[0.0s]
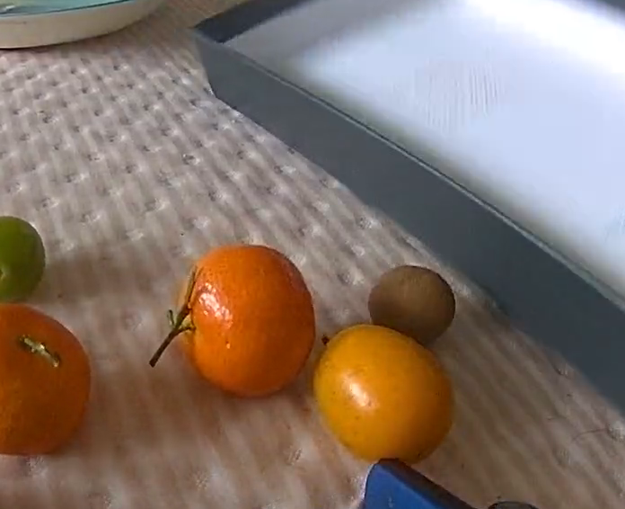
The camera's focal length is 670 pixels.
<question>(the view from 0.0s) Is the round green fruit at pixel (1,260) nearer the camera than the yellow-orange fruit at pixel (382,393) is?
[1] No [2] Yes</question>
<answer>[1] No</answer>
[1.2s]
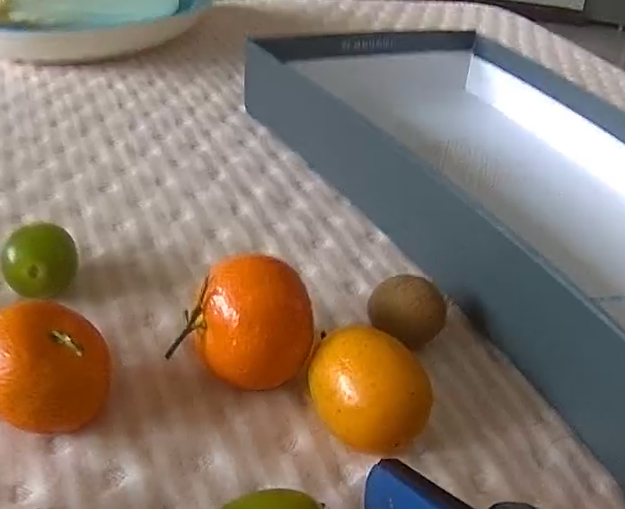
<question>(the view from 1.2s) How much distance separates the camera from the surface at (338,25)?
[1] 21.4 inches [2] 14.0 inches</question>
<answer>[1] 21.4 inches</answer>
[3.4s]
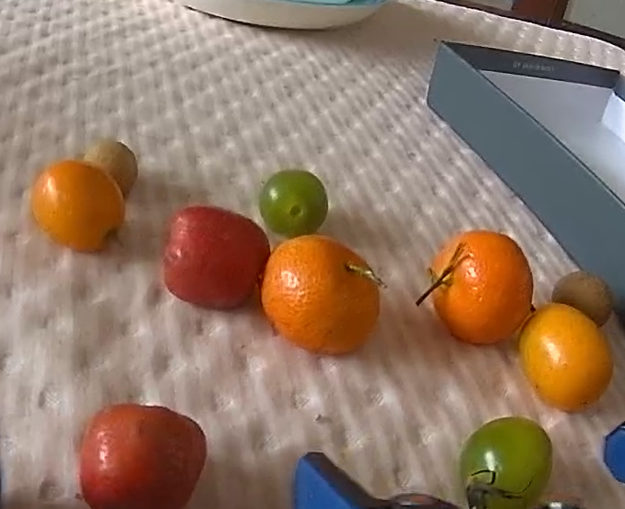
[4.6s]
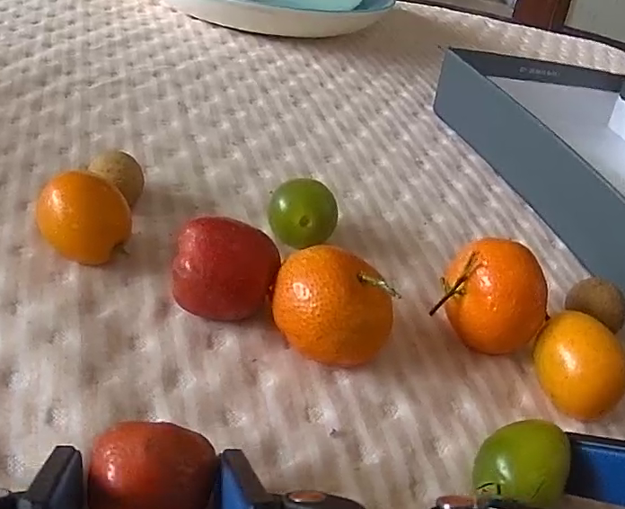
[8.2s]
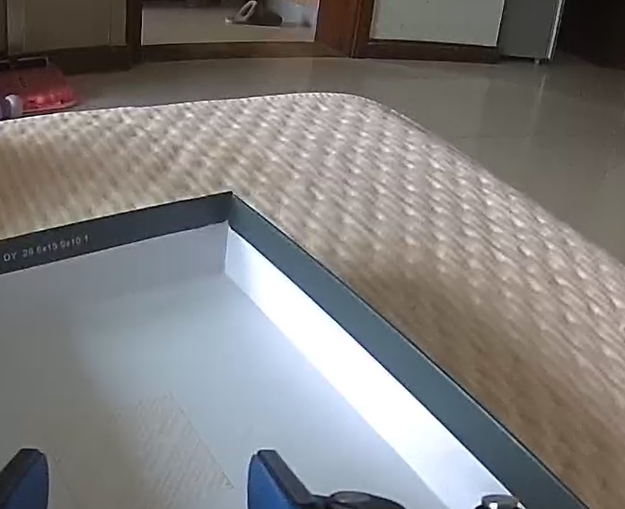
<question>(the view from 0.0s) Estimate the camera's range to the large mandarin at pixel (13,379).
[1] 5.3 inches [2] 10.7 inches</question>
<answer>[1] 5.3 inches</answer>
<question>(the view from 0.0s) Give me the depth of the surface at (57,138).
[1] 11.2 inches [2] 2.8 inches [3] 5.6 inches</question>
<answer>[1] 11.2 inches</answer>
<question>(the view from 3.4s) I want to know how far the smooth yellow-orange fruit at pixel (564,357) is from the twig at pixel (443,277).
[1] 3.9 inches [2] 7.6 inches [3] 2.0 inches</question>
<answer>[3] 2.0 inches</answer>
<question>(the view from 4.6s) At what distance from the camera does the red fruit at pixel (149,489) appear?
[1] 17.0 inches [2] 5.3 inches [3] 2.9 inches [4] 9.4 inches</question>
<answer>[2] 5.3 inches</answer>
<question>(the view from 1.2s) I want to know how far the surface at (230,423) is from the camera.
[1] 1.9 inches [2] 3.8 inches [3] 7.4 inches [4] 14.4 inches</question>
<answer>[3] 7.4 inches</answer>
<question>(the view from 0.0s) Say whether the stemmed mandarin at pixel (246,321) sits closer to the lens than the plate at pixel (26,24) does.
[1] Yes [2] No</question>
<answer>[1] Yes</answer>
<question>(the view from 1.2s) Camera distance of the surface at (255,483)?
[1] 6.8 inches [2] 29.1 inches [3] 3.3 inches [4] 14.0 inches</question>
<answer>[1] 6.8 inches</answer>
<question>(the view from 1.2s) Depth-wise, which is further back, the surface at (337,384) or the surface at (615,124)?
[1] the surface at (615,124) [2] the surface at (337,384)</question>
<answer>[1] the surface at (615,124)</answer>
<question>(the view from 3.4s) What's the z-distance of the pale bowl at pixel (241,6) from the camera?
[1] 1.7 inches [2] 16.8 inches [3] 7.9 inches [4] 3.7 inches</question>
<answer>[2] 16.8 inches</answer>
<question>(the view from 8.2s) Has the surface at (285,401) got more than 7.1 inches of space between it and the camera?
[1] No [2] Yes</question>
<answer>[2] Yes</answer>
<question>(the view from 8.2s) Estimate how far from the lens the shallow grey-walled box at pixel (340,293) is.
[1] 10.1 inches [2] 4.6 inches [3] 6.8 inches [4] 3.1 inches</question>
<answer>[1] 10.1 inches</answer>
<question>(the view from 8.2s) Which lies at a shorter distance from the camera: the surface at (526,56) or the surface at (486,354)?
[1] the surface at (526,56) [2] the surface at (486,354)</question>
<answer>[2] the surface at (486,354)</answer>
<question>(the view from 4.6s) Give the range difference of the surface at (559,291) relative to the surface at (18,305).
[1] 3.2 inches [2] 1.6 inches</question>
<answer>[1] 3.2 inches</answer>
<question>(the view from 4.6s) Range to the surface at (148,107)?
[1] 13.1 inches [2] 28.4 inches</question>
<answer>[1] 13.1 inches</answer>
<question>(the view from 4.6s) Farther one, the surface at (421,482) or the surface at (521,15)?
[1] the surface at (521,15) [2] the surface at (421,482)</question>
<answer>[1] the surface at (521,15)</answer>
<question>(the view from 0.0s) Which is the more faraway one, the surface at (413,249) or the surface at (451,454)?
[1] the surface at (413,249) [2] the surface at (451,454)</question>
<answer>[1] the surface at (413,249)</answer>
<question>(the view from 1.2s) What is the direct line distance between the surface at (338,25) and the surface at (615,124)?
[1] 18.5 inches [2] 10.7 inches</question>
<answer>[2] 10.7 inches</answer>
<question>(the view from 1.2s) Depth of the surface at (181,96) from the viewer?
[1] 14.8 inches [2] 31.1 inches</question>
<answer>[1] 14.8 inches</answer>
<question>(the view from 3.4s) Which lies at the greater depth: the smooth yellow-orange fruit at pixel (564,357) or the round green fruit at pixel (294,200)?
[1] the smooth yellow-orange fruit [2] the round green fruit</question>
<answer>[2] the round green fruit</answer>
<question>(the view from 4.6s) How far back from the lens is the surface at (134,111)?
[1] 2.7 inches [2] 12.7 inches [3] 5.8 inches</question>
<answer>[2] 12.7 inches</answer>
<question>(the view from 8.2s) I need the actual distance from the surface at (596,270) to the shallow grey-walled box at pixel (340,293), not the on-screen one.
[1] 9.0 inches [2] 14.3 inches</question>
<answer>[1] 9.0 inches</answer>
